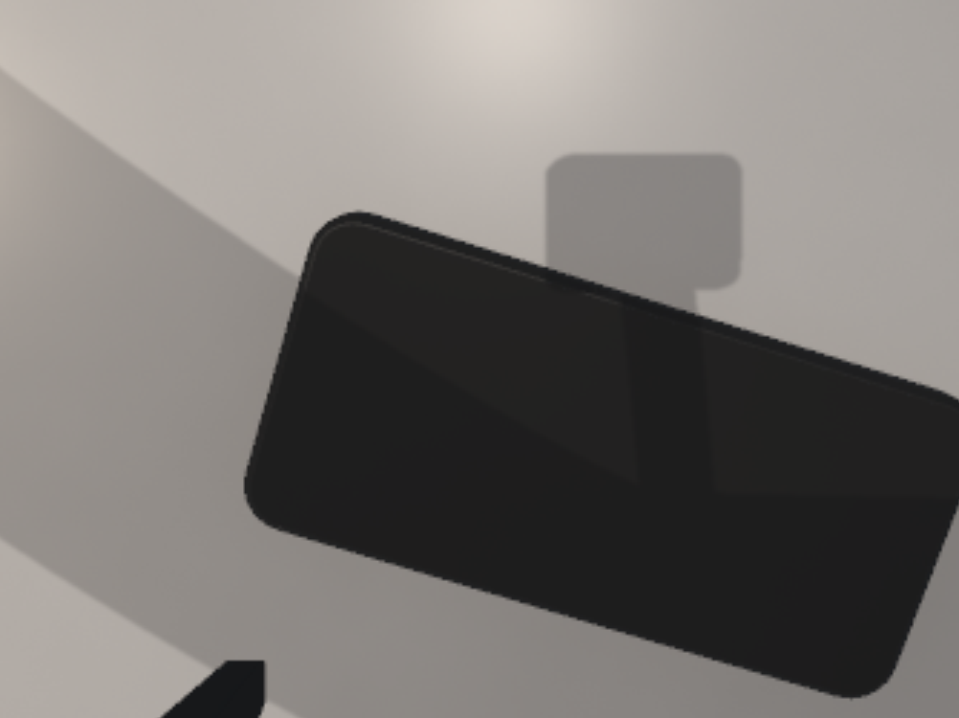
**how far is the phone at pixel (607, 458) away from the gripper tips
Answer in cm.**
8.2 centimeters

